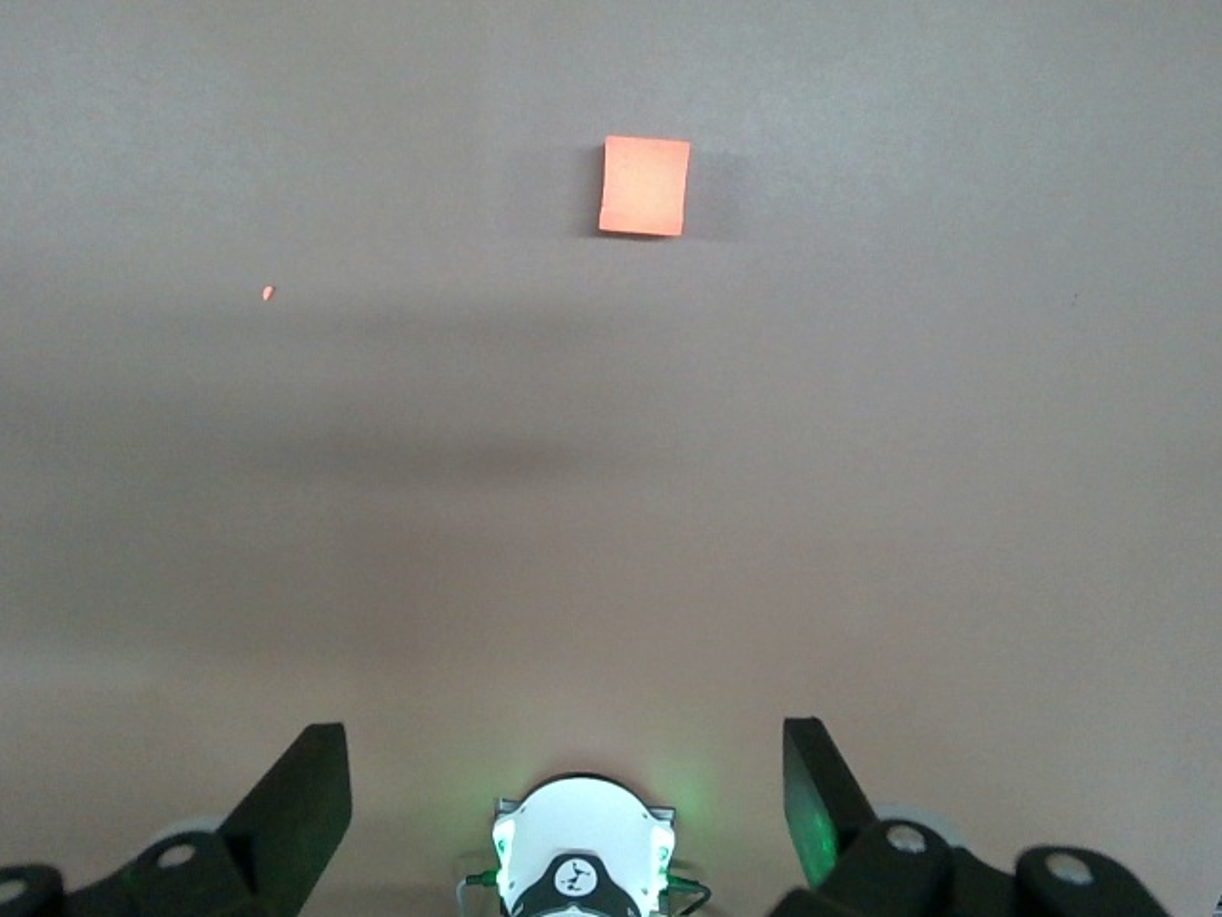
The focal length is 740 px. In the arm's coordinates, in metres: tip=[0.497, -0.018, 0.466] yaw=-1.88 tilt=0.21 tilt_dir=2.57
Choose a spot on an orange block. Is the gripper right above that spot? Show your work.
Orange block: pixel (646, 170)
Spot straight below the gripper: (628, 352)
Offset right in the image ≈ 0.014 m
Offset up in the image ≈ 0.139 m
Image right, in the arm's axes = (cos(yaw), sin(yaw)) = (cos(-1.88), sin(-1.88)) = (-0.304, -0.953)
Image up, in the arm's axes = (-sin(yaw), cos(yaw)) = (0.953, -0.304)
Move = offset right × image right + offset up × image up = 0.014 × (-0.304, -0.953) + 0.139 × (0.953, -0.304) = (0.128, -0.056) m
Target = tip + move = (0.497, -0.018) + (0.128, -0.056) = (0.625, -0.074) m
Distance to move = √(0.128² + (-0.056)²) = 0.140 m
Lined up (within 0.02 m)? 0.140 ≥ 0.02, so no
